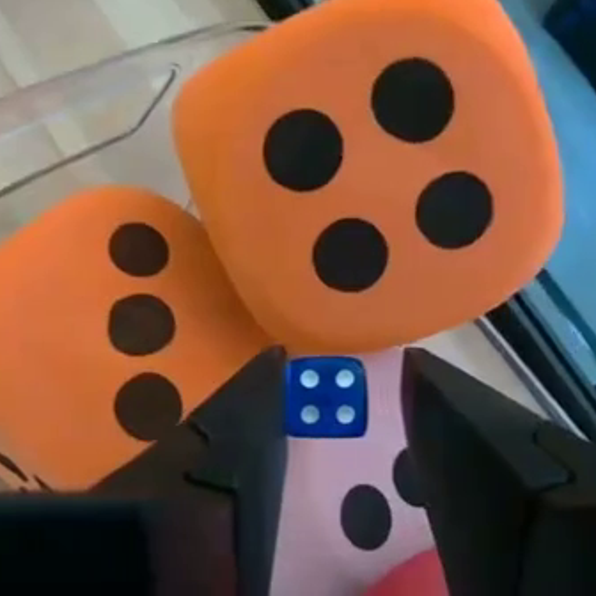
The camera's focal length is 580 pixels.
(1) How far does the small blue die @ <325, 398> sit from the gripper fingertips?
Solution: Approx. 1.0 cm.
